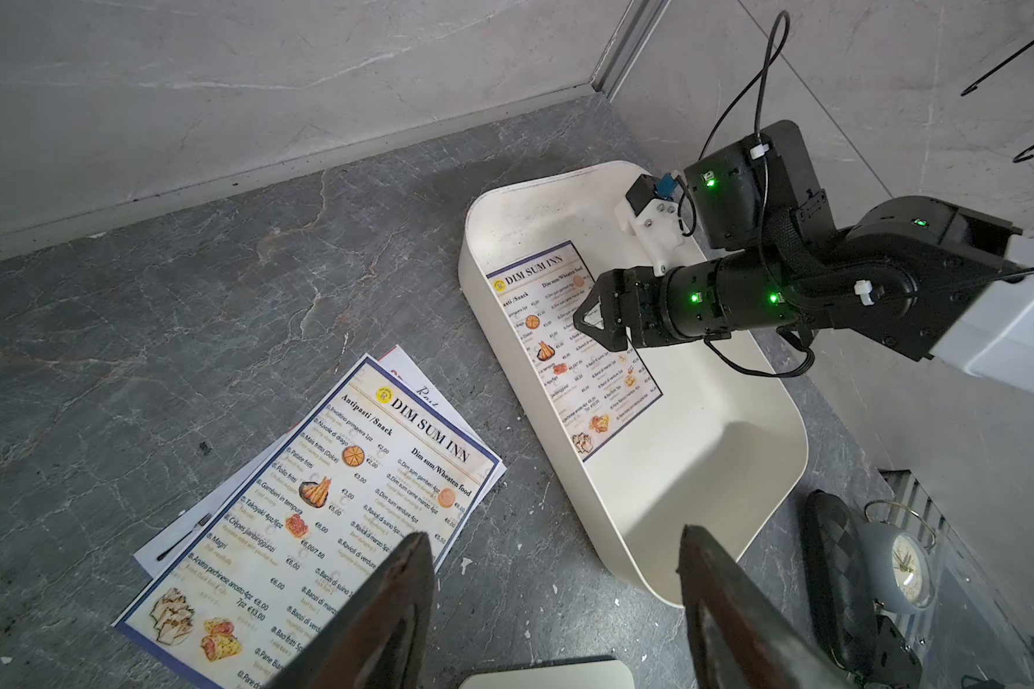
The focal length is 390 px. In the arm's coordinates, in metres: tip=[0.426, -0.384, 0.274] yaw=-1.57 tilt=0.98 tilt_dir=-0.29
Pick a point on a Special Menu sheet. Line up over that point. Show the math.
Special Menu sheet: at (376, 472)
Where the gripper would land: (428, 543)
Gap right in the image ≈ -0.046 m
Gap up in the image ≈ 0.047 m
Image right, in the arm's axes = (cos(yaw), sin(yaw)) = (cos(-1.57), sin(-1.57)) = (0.001, -1.000)
Image up, in the arm's axes = (-sin(yaw), cos(yaw)) = (1.000, 0.001)
Move = gap right × image right + gap up × image up = -0.046 × (0.001, -1.000) + 0.047 × (1.000, 0.001) = (0.047, 0.046) m
New position = tip + move = (0.426, -0.384) + (0.047, 0.046) = (0.473, -0.338) m
Distance to move = √(0.047² + 0.046²) = 0.066 m
Already lined up (within 0.02 m)? 0.066 ≥ 0.02, so no
